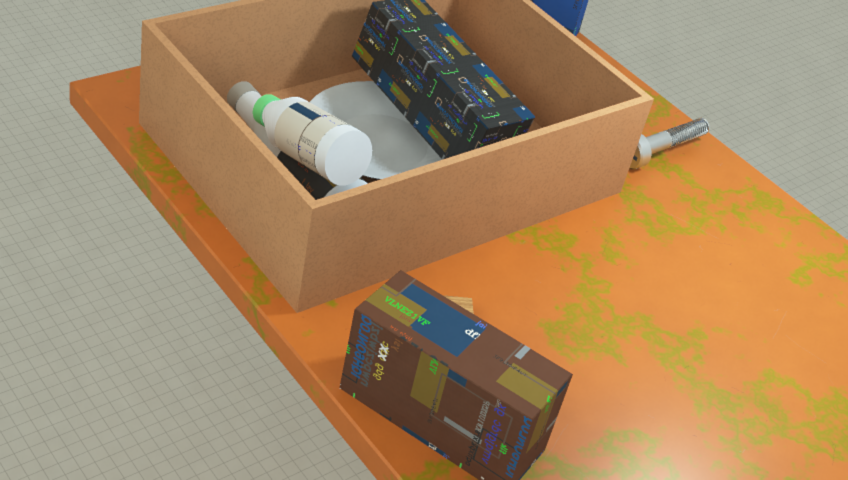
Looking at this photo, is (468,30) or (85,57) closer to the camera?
(468,30)

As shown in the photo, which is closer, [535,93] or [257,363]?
[535,93]

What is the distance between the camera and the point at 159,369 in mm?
2035

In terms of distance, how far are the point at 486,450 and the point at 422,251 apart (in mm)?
245

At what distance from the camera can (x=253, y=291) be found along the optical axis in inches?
43.34

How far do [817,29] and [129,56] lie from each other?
1804 mm

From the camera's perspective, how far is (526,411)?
922mm

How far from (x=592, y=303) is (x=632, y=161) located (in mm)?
225

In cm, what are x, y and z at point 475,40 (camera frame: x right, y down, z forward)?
(5.8, -22.6, 141.4)

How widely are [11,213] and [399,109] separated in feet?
3.969

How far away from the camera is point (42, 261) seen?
7.129 ft

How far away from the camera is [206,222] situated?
1.158 metres

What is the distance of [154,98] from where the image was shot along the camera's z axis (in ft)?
3.948

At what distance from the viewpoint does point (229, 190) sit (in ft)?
3.700

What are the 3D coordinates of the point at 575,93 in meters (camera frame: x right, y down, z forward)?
(0.159, -0.153, 1.305)

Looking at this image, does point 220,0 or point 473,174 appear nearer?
point 473,174

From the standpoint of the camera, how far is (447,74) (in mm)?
1229
